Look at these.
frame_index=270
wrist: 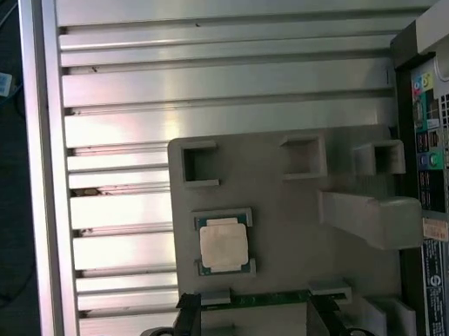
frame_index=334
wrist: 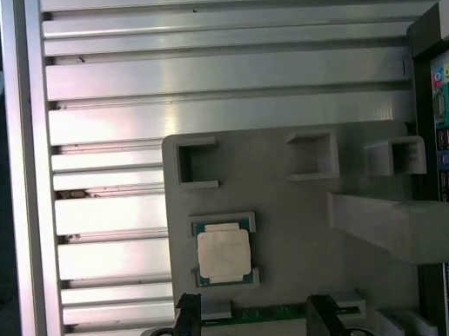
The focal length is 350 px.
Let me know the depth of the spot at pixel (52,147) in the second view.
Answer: 30.9 cm.
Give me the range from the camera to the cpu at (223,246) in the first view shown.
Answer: 31.4 cm.
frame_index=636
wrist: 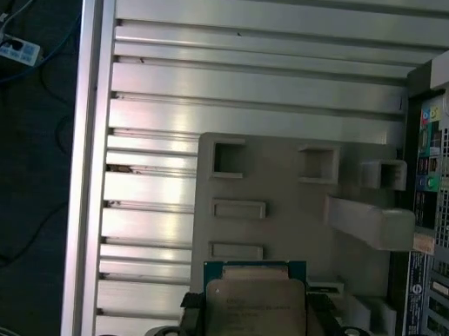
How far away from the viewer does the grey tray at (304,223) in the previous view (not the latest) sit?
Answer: 29.8 cm.
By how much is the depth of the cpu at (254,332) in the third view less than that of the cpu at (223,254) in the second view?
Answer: 14.2 cm.
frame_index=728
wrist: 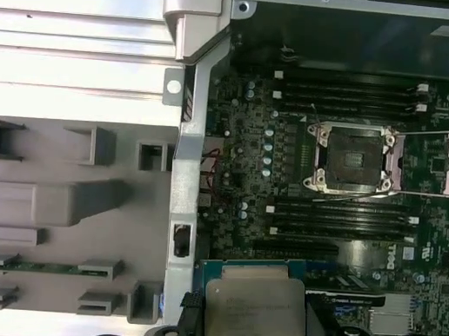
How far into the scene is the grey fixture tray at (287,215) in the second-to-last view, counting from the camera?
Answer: 36.8 cm.
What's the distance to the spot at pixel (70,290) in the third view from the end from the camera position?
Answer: 30.4 cm.
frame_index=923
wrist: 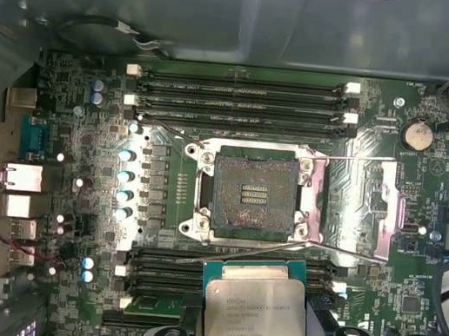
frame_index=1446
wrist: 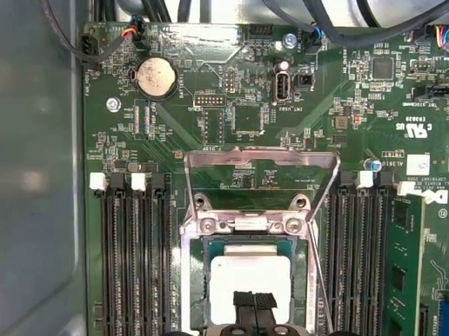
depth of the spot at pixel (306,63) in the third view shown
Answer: 37.4 cm.
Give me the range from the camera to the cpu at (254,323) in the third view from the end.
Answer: 14.2 cm.
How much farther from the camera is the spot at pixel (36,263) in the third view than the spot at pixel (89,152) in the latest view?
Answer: 97.3 cm.
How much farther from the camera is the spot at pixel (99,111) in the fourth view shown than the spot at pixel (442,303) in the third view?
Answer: 6.2 cm.
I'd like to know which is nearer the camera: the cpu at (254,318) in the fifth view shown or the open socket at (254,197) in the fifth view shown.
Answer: The cpu.
